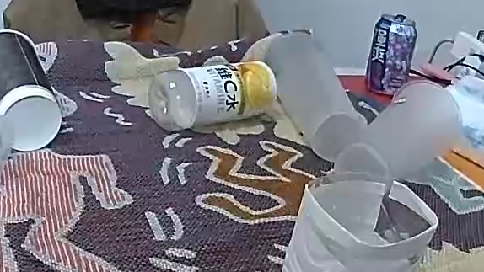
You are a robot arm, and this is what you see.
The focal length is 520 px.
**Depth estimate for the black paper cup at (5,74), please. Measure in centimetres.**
About 47.8 cm.

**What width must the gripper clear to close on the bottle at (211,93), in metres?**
About 0.060 m.

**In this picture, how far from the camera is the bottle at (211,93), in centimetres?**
About 52.3 cm.

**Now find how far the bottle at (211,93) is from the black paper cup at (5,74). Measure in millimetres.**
About 206 mm.

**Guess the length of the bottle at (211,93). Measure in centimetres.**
About 13.9 cm.

